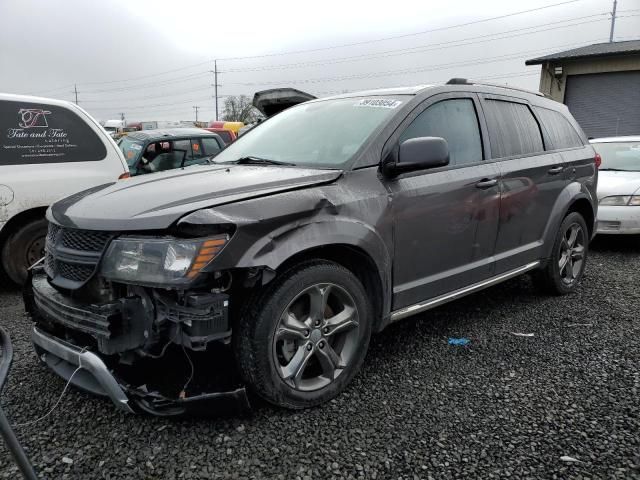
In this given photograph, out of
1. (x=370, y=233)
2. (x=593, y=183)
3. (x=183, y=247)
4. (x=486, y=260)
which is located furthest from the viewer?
(x=593, y=183)

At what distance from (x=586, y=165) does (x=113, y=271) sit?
165 inches

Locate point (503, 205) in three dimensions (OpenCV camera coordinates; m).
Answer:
(1.31, -0.25, 3.62)

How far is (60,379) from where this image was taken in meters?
2.94

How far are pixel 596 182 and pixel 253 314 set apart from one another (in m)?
3.94

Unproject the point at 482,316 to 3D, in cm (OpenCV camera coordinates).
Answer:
(130, 61, 405)

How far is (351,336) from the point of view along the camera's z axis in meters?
2.78

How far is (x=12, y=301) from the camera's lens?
4594mm

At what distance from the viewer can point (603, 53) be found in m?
16.6

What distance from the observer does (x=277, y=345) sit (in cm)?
255

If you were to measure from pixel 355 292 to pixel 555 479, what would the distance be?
123cm

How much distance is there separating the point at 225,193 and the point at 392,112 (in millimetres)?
1242

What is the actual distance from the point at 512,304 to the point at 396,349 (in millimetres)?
1510

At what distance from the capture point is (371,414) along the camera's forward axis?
2605mm

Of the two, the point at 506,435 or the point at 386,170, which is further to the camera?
the point at 386,170

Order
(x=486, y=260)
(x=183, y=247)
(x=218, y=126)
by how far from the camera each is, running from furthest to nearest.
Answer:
(x=218, y=126), (x=486, y=260), (x=183, y=247)

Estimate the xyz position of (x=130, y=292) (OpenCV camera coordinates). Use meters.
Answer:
(-0.86, 0.24, 2.29)

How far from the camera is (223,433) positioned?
7.98 ft

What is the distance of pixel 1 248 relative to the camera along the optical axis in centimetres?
467

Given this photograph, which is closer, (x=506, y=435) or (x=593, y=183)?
(x=506, y=435)

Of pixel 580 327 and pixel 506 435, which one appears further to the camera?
pixel 580 327

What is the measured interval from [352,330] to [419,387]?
1.75ft

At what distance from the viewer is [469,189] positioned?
3.33m
